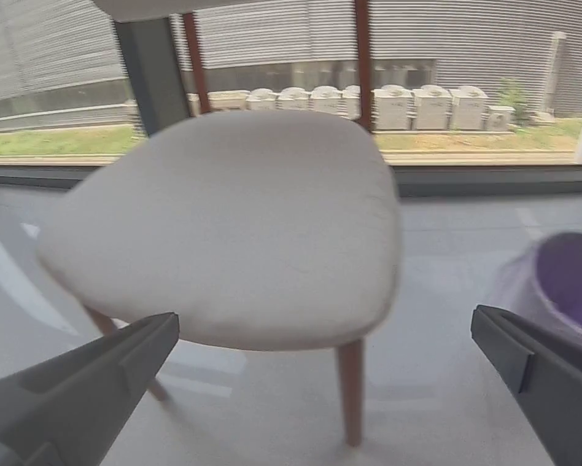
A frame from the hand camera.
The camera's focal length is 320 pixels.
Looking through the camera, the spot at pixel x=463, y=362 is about 56.6 centimetres away.
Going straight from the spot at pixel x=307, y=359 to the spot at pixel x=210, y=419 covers 21.5 centimetres.
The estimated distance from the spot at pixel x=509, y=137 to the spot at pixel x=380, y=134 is 40.8 centimetres.
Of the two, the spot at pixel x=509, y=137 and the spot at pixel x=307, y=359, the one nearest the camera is the spot at pixel x=307, y=359.
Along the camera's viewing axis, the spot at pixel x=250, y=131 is 43.5 centimetres out.
